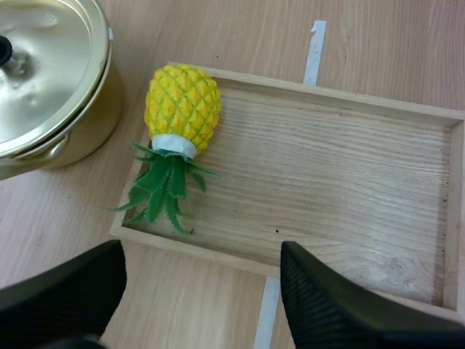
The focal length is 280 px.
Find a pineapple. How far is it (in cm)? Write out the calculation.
Pixel: (183, 103)
Opposite edges: (159, 213), (196, 68)
Size in pixels = √((196 − 159)² + (213 − 68)²) = 150 px
Physical size ≈ 11.0 cm
Distance = focal length × physical size / size in pixels = 280 × 11.0 / 150 = 20.5 cm
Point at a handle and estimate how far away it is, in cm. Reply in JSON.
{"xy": [13, 166], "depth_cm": 18.2}
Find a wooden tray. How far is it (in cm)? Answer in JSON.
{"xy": [351, 176], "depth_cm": 23.2}
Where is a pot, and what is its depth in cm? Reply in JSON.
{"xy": [62, 83], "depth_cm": 20.1}
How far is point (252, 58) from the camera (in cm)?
27.8
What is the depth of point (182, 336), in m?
0.217
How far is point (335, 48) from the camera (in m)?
0.274
